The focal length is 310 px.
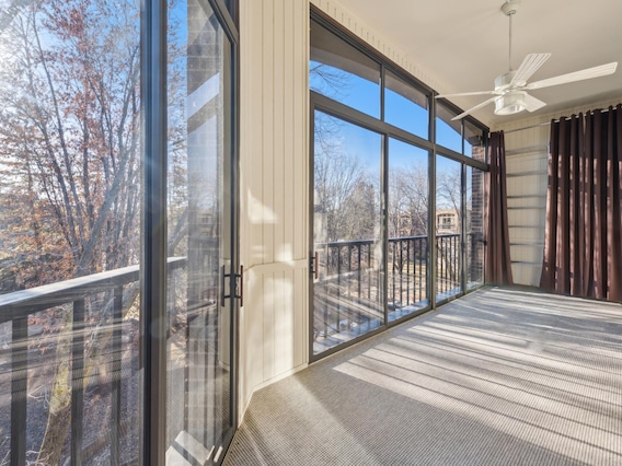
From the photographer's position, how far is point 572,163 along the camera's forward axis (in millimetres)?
4789

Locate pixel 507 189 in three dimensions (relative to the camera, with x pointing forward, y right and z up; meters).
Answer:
(5.72, 3.71, 0.82)

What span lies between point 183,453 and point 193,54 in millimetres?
1608

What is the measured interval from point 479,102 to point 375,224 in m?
3.27

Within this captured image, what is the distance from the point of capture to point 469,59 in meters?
3.66

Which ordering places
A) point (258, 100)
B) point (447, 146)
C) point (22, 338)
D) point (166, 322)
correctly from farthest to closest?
point (447, 146) > point (258, 100) > point (166, 322) > point (22, 338)

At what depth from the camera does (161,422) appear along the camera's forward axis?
0.97m

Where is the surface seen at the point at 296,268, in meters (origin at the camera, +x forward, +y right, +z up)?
(2.47, -0.12, -0.29)

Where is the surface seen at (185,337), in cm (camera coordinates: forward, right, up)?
(122, -50, -41)

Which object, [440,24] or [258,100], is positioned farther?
[440,24]

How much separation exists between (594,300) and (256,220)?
17.6ft

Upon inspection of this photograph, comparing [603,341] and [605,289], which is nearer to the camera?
[603,341]

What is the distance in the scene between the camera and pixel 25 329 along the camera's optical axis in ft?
2.07

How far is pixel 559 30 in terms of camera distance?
306cm

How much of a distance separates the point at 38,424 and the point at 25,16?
2.86 feet

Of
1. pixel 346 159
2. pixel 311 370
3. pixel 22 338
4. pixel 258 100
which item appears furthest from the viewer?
pixel 346 159

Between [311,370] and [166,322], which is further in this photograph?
[311,370]

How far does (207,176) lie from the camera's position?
1427 mm

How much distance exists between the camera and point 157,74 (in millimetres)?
933

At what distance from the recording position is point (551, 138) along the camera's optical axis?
5.03 meters

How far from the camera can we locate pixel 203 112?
136 centimetres

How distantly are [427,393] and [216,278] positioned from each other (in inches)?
66.9

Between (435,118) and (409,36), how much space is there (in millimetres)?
1207
